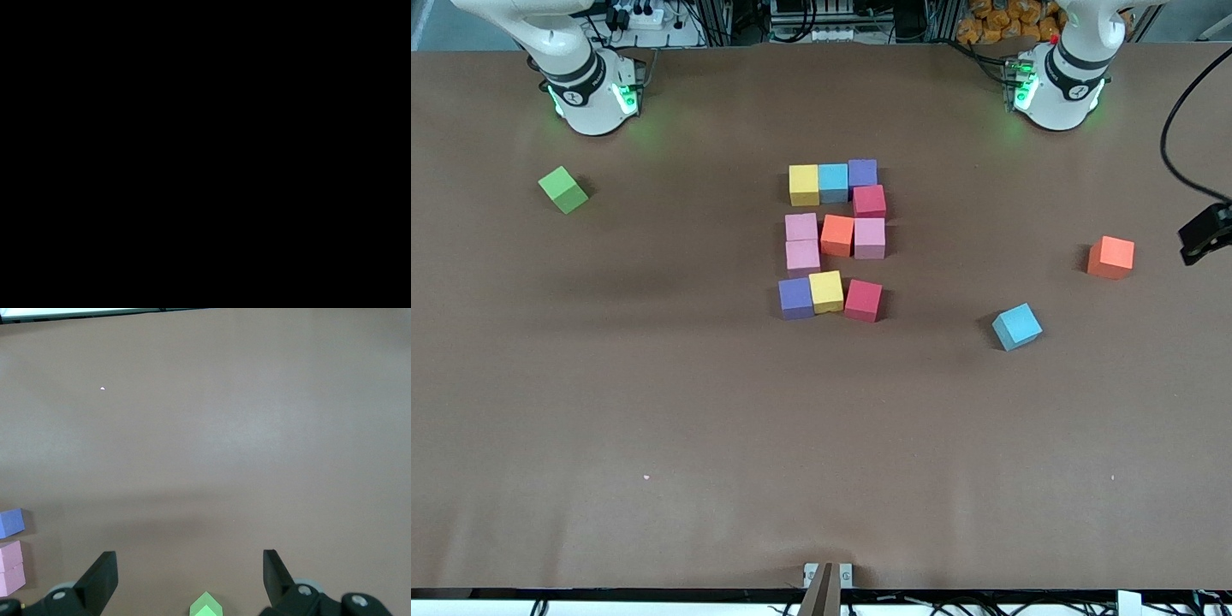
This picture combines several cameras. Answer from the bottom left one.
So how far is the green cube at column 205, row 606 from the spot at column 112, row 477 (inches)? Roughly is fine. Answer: 16in
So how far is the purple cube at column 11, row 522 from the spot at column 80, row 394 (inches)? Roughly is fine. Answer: 15in
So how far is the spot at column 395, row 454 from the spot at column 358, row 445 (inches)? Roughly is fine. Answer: 4in
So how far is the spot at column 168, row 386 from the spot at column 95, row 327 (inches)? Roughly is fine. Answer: 10in
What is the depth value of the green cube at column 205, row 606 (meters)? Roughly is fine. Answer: Roughly 0.60m from the viewpoint.
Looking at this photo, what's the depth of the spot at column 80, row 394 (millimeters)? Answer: About 643mm.
